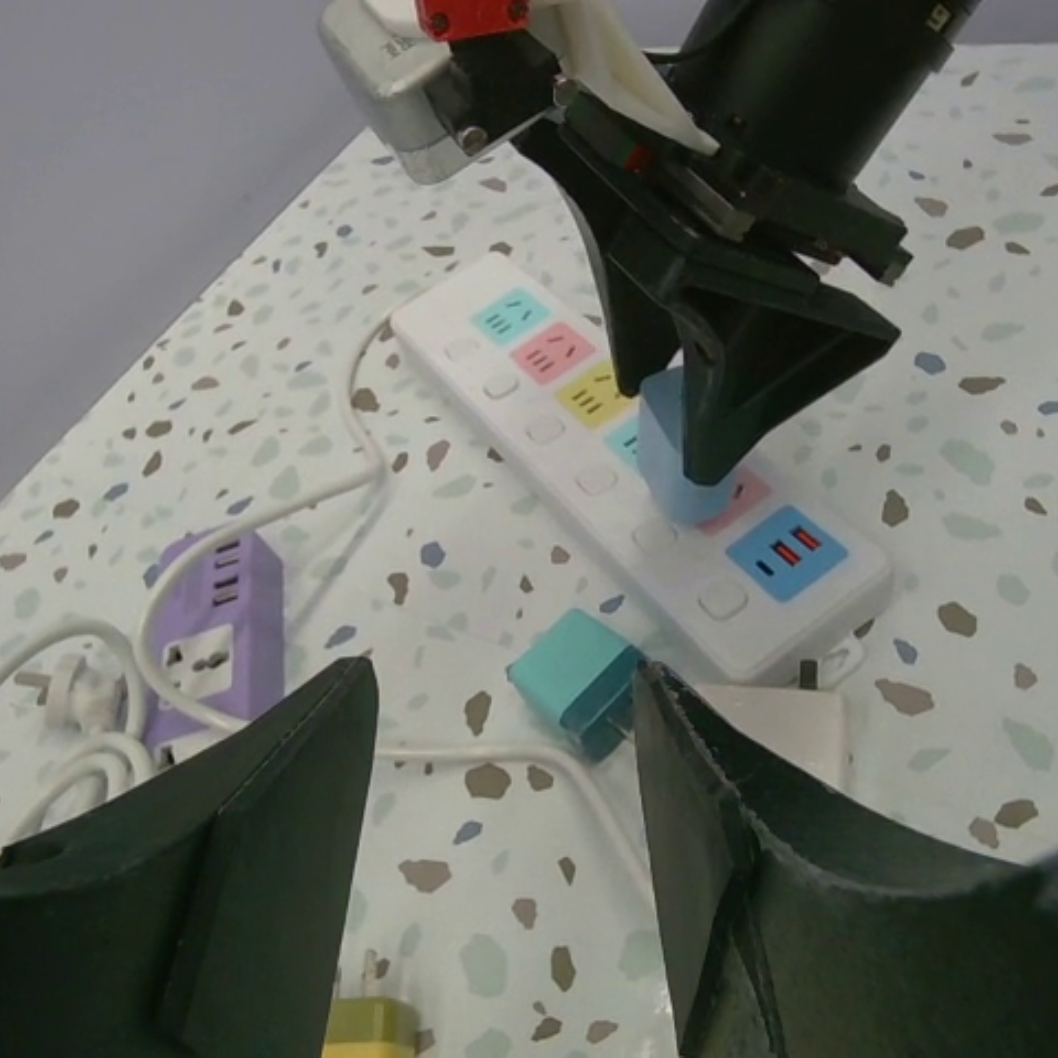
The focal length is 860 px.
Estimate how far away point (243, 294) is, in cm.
59.2
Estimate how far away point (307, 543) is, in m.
0.436
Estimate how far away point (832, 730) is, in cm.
28.4
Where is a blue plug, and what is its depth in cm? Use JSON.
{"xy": [571, 677], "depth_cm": 32.3}
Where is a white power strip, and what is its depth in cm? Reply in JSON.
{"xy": [768, 583], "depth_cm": 32.2}
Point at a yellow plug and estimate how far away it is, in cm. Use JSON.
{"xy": [371, 1026], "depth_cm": 26.6}
